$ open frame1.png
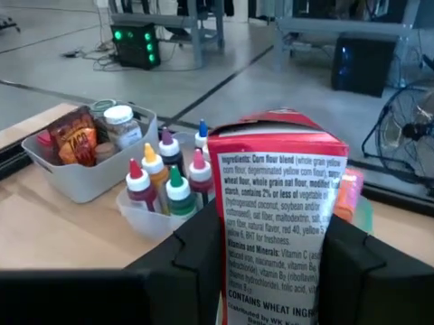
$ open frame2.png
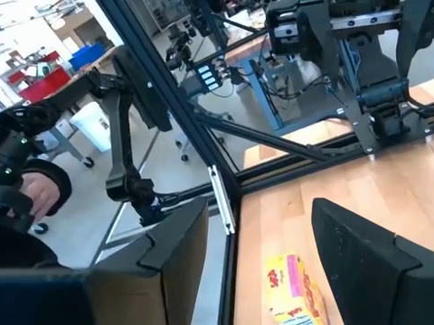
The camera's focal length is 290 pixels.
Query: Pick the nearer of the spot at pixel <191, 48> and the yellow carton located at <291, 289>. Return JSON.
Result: {"result": "yellow carton located at <291, 289>"}
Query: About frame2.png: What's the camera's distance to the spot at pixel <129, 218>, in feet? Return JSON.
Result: {"result_ft": 8.6}
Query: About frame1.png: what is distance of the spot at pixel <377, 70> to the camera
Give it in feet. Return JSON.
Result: {"result_ft": 7.8}
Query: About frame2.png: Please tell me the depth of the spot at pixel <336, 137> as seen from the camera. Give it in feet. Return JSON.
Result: {"result_ft": 2.2}
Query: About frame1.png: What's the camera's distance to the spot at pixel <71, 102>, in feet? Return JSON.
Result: {"result_ft": 9.3}
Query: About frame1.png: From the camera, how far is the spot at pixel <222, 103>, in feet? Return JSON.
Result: {"result_ft": 8.5}
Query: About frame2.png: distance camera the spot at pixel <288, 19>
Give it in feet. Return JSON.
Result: {"result_ft": 1.0}
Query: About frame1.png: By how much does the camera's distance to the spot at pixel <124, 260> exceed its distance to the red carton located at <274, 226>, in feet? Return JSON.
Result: {"result_ft": 1.0}
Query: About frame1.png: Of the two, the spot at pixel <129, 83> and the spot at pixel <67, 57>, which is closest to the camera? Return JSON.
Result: {"result": "spot at pixel <129, 83>"}
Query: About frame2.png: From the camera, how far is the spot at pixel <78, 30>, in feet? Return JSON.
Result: {"result_ft": 17.0}
